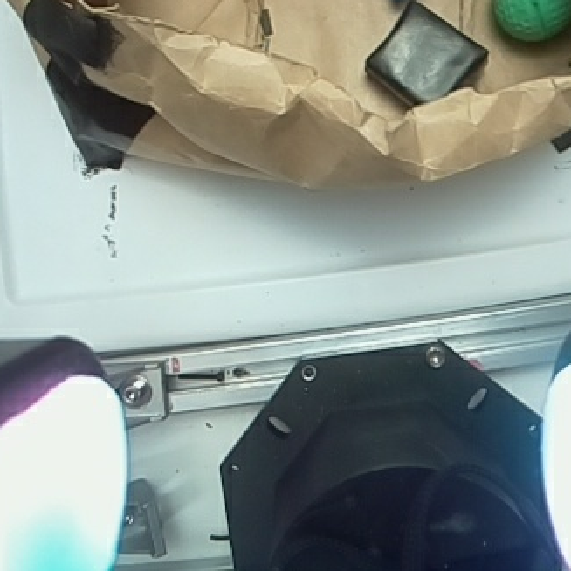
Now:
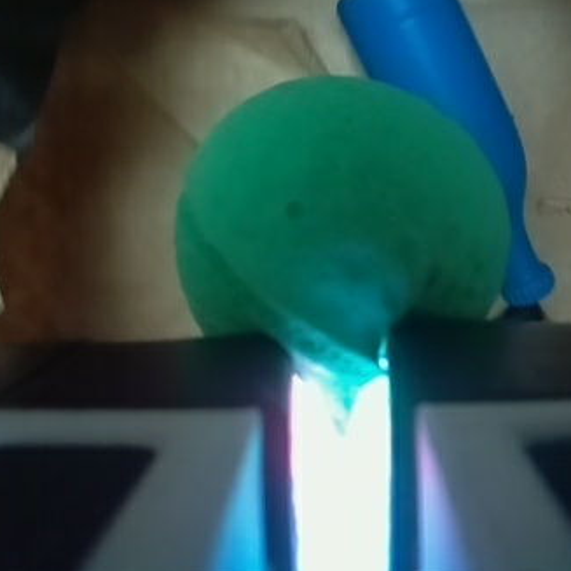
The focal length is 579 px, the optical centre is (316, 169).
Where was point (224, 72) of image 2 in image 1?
out of view
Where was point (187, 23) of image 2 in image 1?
out of view
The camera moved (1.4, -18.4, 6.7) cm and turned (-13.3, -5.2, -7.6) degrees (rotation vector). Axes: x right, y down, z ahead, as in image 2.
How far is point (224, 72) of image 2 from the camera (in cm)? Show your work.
Same point in image 1: out of view, so can't triangulate
Depth by eye ≈ 19.7 cm
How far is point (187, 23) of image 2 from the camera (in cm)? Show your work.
Same point in image 1: out of view, so can't triangulate
Depth by eye ≈ 19.5 cm
